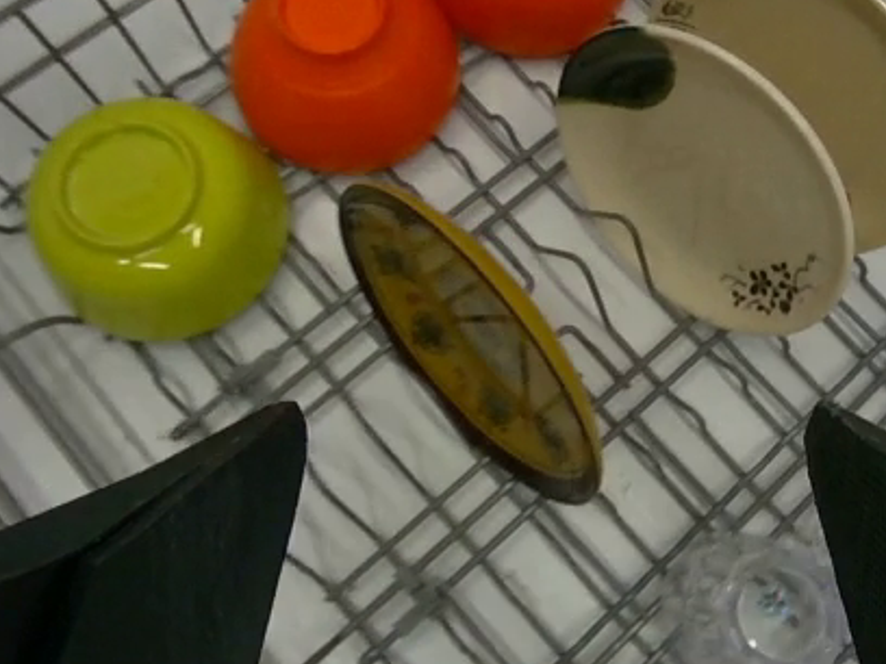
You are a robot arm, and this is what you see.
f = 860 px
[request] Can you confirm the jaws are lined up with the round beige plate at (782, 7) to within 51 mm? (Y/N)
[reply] N
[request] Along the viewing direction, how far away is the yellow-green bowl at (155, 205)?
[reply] 353 mm
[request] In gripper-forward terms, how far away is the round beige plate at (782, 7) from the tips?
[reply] 233 mm
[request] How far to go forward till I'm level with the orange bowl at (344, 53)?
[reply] 236 mm
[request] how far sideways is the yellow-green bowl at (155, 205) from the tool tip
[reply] 165 mm to the left
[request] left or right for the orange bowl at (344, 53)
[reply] left
